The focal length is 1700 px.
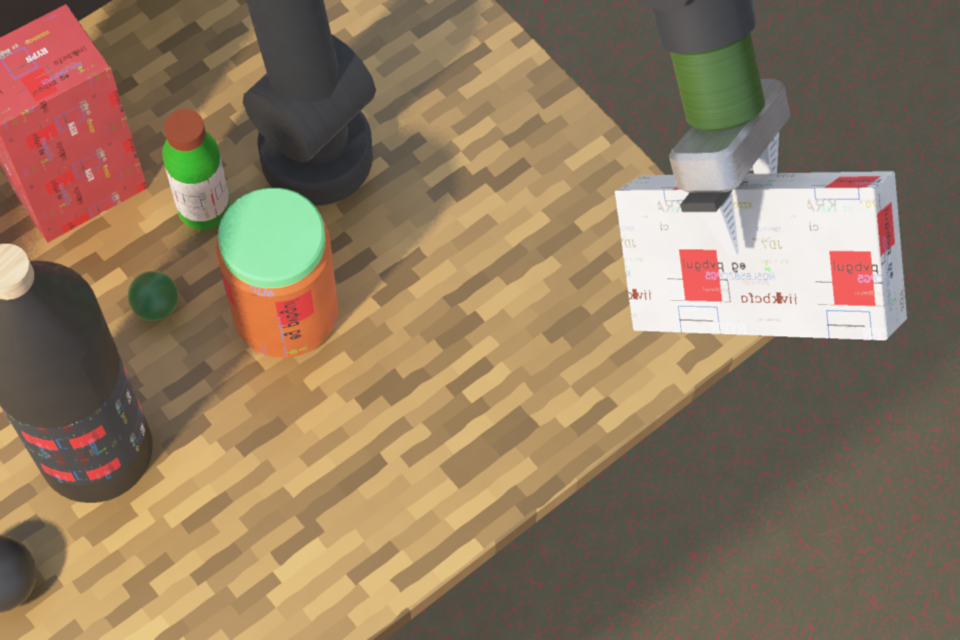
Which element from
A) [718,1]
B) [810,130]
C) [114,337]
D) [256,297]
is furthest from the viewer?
[810,130]

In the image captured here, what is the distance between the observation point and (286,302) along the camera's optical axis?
1255 mm

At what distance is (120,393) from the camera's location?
1.19 m

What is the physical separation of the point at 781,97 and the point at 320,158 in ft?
1.59

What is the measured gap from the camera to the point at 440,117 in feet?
4.75

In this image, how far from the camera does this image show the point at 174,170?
1.32 meters

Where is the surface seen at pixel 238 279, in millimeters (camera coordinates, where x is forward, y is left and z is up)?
(1244, 177, 30)

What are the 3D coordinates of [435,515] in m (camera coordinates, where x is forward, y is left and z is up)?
(1.296, 0.034, -0.149)

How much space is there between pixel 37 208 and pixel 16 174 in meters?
0.05

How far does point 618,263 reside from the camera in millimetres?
1392

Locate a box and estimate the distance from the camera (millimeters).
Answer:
(781, 265), 1003 millimeters

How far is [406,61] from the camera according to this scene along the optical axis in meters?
1.47

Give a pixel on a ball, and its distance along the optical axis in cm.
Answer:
[152, 295], 132.7 cm

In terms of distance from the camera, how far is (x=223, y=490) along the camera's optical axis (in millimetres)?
1300

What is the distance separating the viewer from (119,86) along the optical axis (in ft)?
4.76

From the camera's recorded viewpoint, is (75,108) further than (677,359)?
No

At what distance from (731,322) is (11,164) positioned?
57.8 centimetres

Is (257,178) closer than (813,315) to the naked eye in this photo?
No
